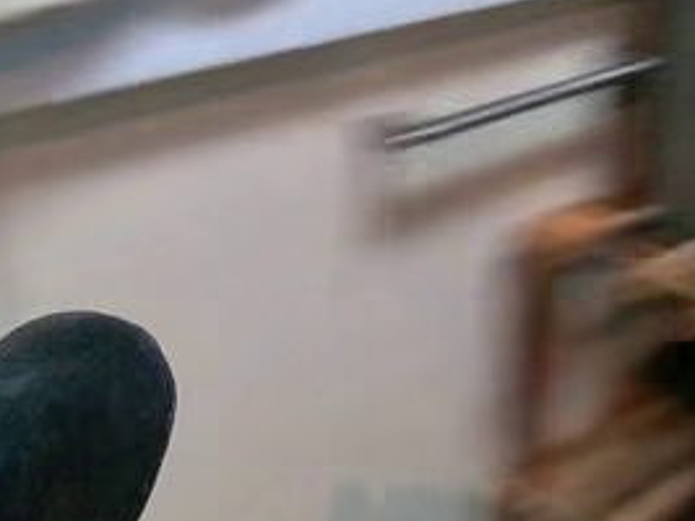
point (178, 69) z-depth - 0.39 metres
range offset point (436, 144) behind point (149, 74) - 0.14 metres
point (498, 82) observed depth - 0.54 metres
